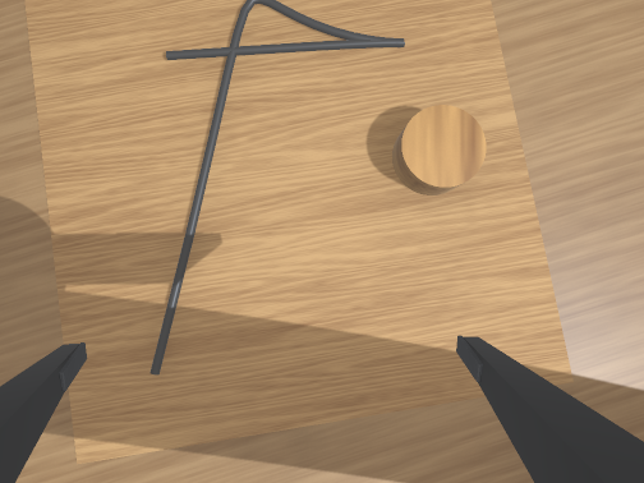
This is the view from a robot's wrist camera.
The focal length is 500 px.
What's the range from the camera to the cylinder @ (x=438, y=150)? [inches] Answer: 10.0
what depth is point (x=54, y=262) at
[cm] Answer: 26.4
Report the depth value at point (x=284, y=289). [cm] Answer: 27.0
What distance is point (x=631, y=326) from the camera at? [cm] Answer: 28.0
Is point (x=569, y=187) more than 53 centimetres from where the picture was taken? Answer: no
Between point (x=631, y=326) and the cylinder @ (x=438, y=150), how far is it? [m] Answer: 0.143
